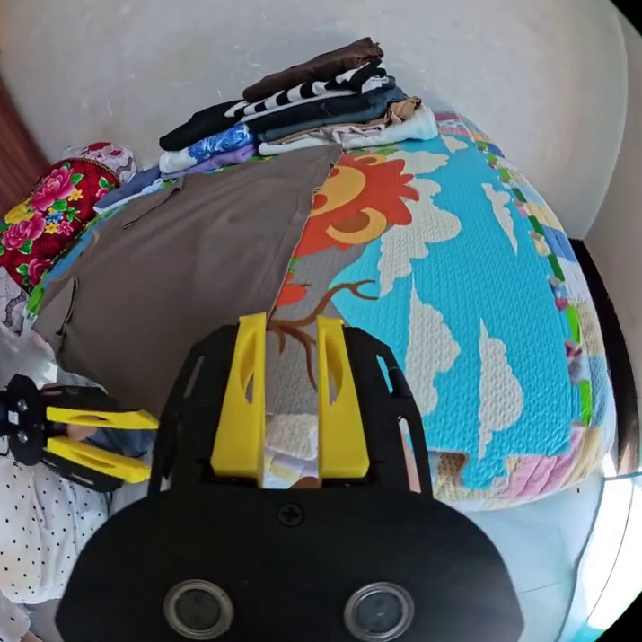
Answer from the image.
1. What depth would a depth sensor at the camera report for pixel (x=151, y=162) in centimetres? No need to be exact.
115 centimetres
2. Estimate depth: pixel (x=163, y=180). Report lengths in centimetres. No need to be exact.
86 centimetres
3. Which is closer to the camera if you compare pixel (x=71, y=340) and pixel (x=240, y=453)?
Pixel (x=240, y=453)
